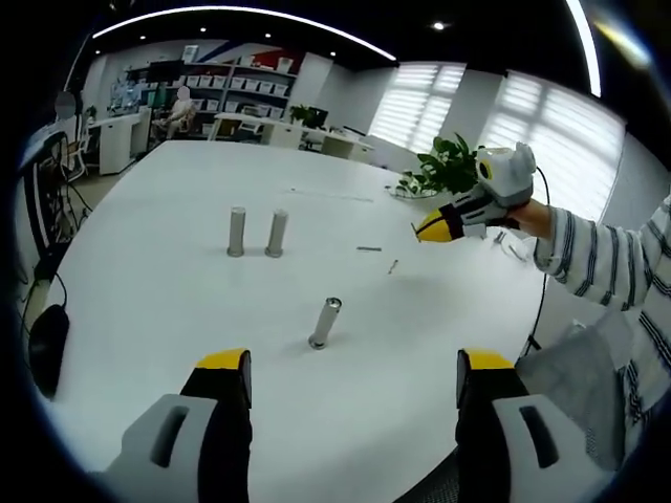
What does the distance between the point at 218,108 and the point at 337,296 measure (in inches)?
205.48

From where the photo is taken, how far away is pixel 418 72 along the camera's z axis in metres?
2.800

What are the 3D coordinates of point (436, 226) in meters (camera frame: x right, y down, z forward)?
(0.118, -0.040, 0.288)

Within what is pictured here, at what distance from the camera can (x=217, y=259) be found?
0.837ft

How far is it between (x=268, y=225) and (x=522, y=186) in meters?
0.388

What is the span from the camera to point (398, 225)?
575mm

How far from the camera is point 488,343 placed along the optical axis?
0.300 m

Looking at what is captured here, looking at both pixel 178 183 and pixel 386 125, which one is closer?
pixel 178 183

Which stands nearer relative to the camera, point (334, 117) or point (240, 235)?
point (240, 235)

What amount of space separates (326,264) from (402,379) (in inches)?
7.69

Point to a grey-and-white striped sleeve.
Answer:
[598, 246]

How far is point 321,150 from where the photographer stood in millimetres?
3873

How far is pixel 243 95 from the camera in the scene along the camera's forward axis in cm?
343.4

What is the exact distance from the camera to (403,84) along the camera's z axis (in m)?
3.138

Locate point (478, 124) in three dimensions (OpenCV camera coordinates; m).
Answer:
(1.630, -1.688, 2.124)

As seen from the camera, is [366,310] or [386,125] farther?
[386,125]

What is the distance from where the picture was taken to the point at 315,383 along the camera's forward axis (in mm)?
177

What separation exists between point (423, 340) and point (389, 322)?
0.171 ft
